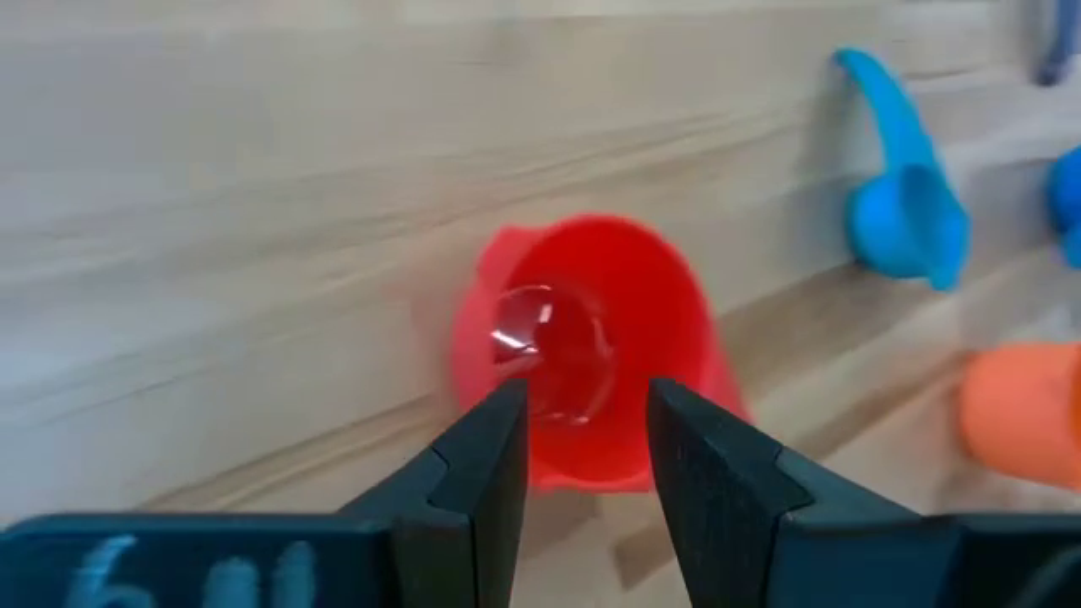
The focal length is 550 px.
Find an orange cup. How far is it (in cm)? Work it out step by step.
Pixel: (1022, 377)
Opposite edges: (1020, 343), (1020, 477)
Span in the image = 477 − 343 = 134 px
Actual span ≈ 7.6 cm
Depth = focal length × actual span ÷ span in the image = 550 × 7.6 ÷ 134 = 31.2 cm
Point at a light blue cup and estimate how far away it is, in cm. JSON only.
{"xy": [896, 227], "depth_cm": 25.8}
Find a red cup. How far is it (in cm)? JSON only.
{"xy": [583, 313], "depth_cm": 19.1}
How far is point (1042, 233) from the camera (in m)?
0.396
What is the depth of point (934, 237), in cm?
29.0
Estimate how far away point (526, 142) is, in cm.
20.4
